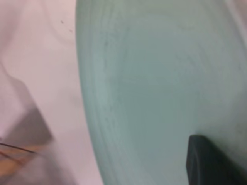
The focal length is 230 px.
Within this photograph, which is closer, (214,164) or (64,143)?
(214,164)

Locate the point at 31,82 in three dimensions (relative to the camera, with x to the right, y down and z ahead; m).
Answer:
(-0.171, -0.023, 0.450)

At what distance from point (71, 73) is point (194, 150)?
12.80 inches

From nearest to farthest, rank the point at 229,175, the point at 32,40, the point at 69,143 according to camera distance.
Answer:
the point at 229,175, the point at 69,143, the point at 32,40

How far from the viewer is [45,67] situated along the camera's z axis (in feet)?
1.434

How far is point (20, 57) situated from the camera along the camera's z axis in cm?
47.2

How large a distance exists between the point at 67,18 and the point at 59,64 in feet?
0.269

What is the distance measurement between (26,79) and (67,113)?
122 millimetres

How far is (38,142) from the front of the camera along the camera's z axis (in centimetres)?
42.6

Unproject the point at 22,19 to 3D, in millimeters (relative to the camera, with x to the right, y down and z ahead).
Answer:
(-200, -153, 479)

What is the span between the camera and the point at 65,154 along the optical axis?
15.56 inches

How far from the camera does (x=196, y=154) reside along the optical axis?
105 mm

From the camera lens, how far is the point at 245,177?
106 millimetres

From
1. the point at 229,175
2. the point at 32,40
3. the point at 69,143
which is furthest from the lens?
the point at 32,40

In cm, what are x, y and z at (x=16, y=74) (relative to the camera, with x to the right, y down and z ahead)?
(-20.8, -4.0, 47.2)

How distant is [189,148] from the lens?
0.403 ft

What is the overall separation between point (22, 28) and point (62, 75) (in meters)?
0.150

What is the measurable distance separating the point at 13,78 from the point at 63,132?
168 mm

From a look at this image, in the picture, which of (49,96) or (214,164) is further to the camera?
(49,96)

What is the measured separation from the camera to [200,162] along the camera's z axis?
0.319 feet

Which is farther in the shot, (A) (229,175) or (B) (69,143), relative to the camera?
(B) (69,143)

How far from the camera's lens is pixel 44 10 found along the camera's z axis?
450 mm
